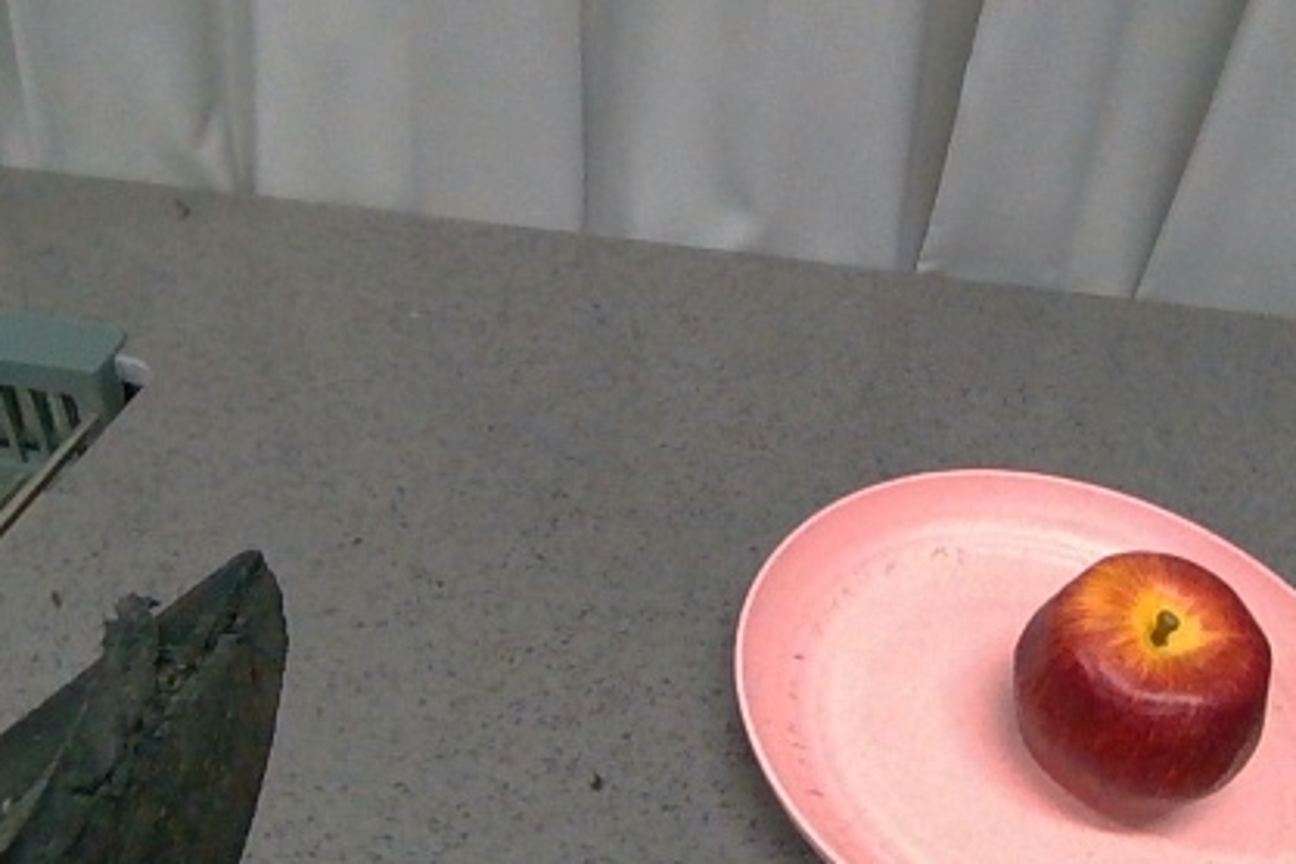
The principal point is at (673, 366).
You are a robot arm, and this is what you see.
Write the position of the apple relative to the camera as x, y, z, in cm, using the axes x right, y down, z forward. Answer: (14.3, 9.5, 37.6)
